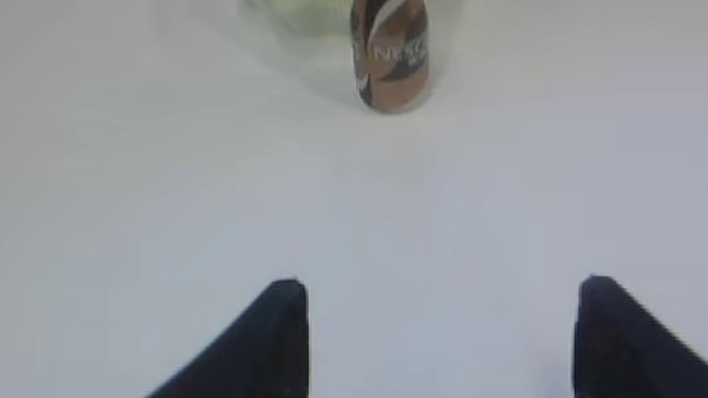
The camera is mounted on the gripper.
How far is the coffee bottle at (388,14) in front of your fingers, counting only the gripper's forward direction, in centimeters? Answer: 39.6 cm
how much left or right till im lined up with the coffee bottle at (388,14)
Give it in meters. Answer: Left by 0.032 m
